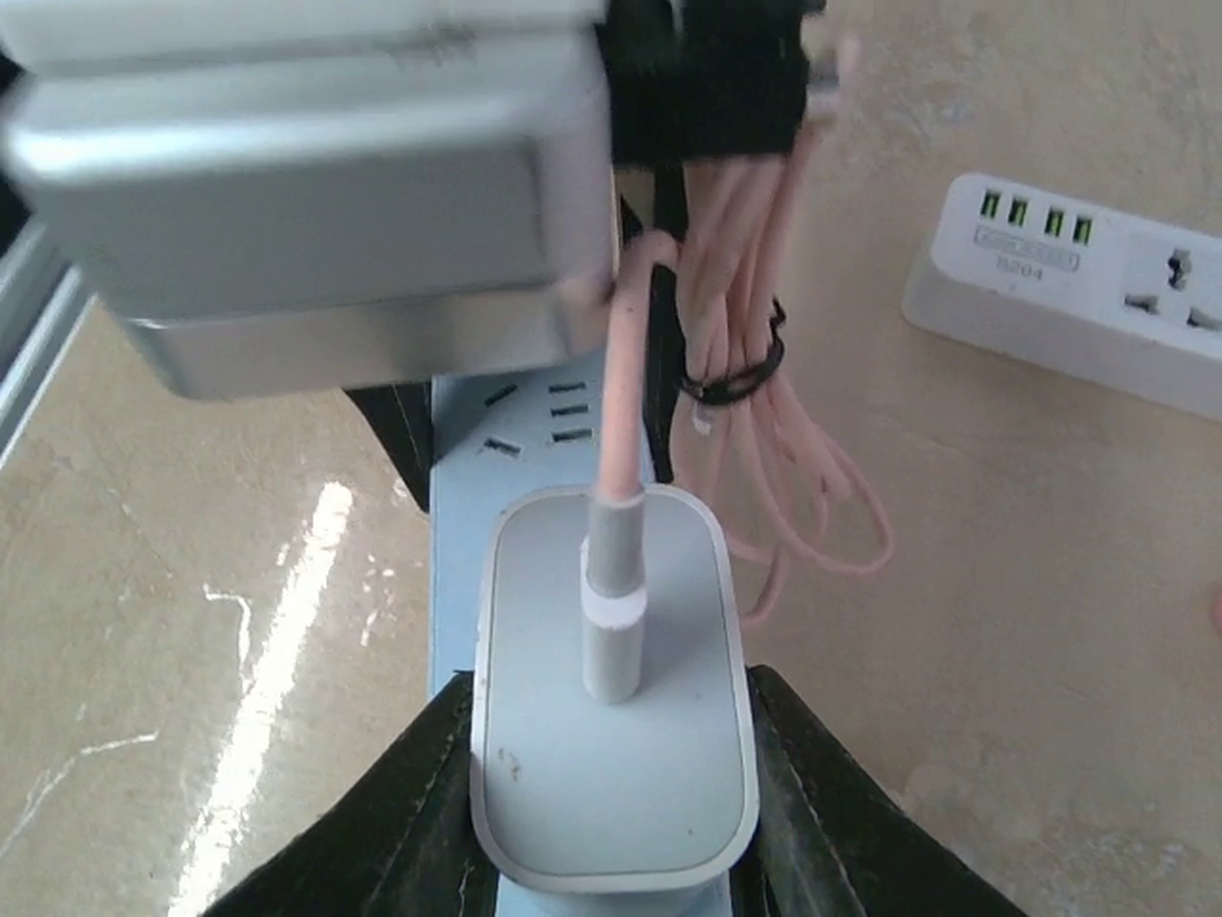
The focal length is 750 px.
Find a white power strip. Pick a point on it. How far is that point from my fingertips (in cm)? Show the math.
Where the fingertips would meet: pixel (616, 714), depth ≈ 9.6 cm
White power strip: pixel (1075, 287), depth ≈ 24.4 cm
Ahead = object depth - fingertip depth = 24.4 - 9.6 = 14.8 cm
Right of the fingertips ≈ 15.2 cm
Down from the fingertips ≈ -8.8 cm
Total distance = sqrt(ahead^2 + right^2 + down^2) = sqrt(14.8^2 + 15.2^2 + (-8.8)^2) = 23.0 cm
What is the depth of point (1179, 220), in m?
0.289
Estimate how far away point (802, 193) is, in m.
0.302
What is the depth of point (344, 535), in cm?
25.3
